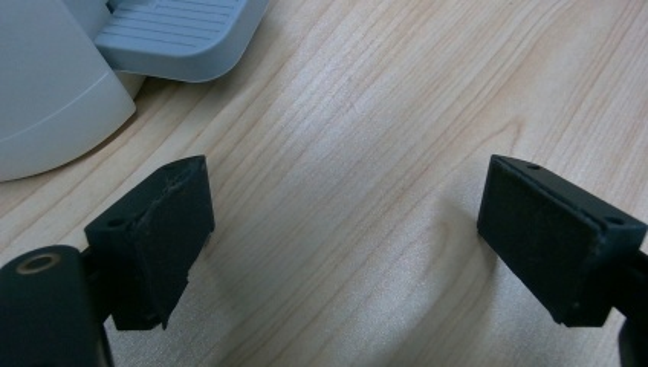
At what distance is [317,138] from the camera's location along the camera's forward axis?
4.50 inches

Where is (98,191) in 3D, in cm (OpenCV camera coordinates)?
(-7.2, 0.3, 10.6)

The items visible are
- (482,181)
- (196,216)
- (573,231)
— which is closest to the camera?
(573,231)

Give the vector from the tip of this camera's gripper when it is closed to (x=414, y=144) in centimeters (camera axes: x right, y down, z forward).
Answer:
(2.1, -1.5, 0.2)

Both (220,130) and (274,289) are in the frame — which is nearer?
(274,289)

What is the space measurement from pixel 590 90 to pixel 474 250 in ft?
0.27

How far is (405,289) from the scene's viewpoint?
94mm

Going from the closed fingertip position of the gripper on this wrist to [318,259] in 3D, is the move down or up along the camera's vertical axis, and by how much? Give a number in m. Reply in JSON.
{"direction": "down", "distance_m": 0.020}

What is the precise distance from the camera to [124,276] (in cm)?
6.4

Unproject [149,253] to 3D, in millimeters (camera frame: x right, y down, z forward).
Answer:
(-35, 14, 66)

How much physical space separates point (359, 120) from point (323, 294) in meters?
0.06

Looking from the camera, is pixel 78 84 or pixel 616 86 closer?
pixel 78 84

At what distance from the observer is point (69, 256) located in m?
0.06

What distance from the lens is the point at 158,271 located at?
0.225ft

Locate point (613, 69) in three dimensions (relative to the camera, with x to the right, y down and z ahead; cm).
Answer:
(11.3, -4.5, 12.9)

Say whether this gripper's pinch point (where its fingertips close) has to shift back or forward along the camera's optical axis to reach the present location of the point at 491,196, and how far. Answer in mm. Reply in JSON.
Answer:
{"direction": "back", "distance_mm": 24}

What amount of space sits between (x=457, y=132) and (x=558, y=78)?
0.05 m

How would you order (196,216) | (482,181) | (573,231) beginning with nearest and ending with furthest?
(573,231)
(196,216)
(482,181)

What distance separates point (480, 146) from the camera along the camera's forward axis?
0.11 meters

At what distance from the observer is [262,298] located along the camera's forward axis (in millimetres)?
93

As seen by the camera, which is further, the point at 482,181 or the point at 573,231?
the point at 482,181

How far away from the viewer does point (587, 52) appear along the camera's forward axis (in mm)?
132

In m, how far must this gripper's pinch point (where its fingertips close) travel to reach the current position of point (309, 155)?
0.02

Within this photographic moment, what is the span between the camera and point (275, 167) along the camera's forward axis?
11.0 cm

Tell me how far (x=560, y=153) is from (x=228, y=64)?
0.11 m

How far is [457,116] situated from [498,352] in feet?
0.25

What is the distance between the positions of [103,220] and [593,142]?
0.485 feet
